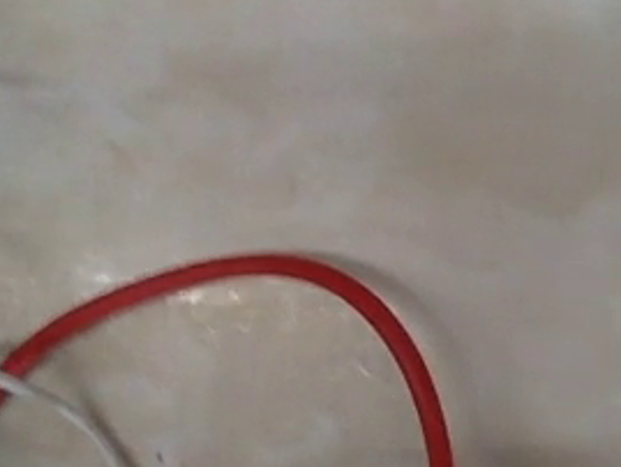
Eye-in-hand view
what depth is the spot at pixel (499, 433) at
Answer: ~12.6 centimetres.
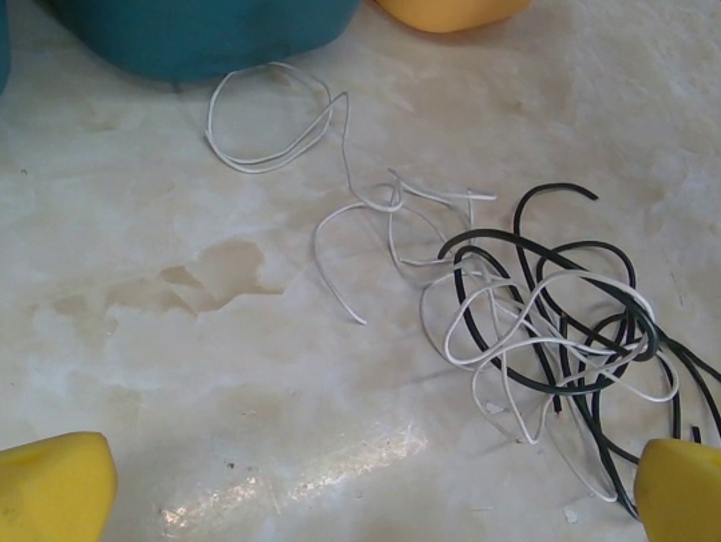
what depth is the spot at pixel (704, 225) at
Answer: ~35.5 centimetres.
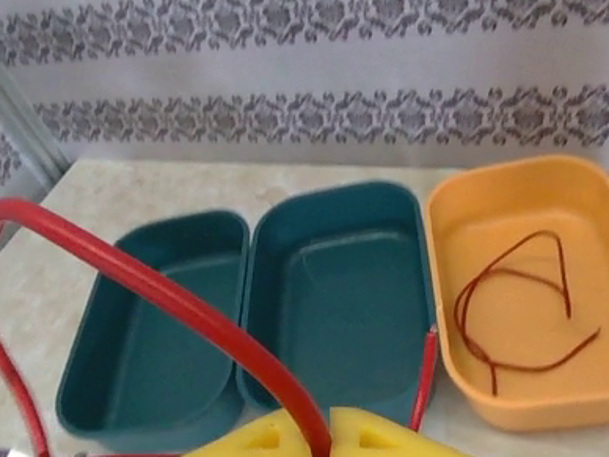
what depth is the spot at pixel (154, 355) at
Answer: ~62.5 centimetres.
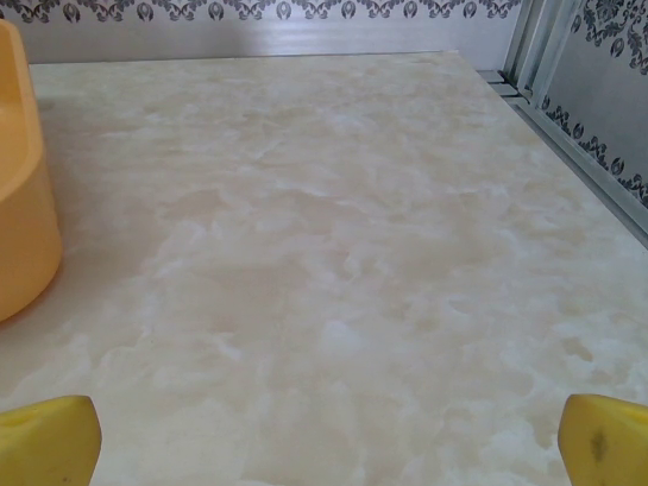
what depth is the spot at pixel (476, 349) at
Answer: ~21.0 centimetres.
